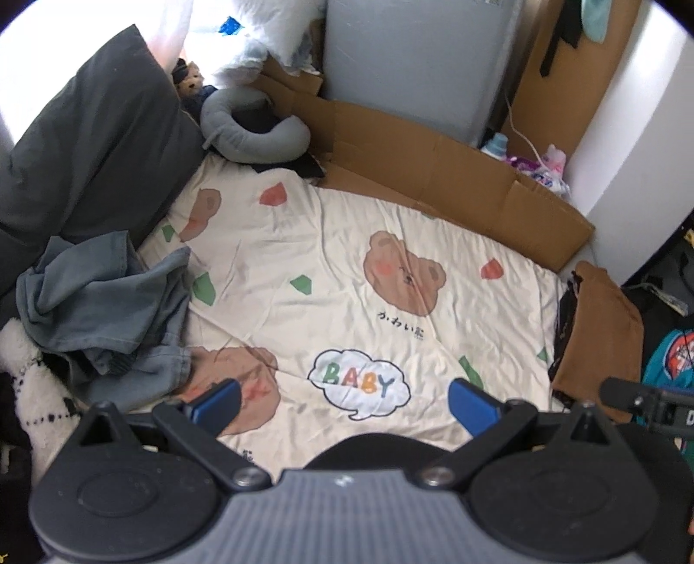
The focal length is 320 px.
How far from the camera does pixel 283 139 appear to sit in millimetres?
726

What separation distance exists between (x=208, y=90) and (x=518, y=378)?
1.07 metres

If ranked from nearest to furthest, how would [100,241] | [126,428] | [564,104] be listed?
[126,428] → [100,241] → [564,104]

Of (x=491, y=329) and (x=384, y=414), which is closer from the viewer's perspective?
(x=384, y=414)

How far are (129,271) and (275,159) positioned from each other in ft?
1.46

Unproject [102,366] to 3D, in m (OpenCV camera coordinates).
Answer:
(-0.450, 0.125, 0.451)

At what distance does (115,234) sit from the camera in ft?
1.73

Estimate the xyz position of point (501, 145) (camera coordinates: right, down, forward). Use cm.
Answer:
(40.3, -40.0, 68.0)

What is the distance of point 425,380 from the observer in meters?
0.56

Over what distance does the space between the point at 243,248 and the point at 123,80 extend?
1.604 feet

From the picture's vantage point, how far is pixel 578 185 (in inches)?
25.88

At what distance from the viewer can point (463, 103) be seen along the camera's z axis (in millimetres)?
615

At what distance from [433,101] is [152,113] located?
2.164 ft

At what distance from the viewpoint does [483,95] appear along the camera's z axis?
58.2 centimetres

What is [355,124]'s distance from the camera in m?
0.77

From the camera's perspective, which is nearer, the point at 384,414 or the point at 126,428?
the point at 126,428

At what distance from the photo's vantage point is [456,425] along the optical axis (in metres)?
0.51

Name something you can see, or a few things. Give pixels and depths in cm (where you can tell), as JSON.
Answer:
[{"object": "grey neck pillow", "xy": [251, 126], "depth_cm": 71.4}, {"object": "cream bear-print sheet", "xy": [347, 260], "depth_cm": 68.6}, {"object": "dark pillow", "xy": [86, 147]}, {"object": "folded brown garment", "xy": [603, 329], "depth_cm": 52.4}]
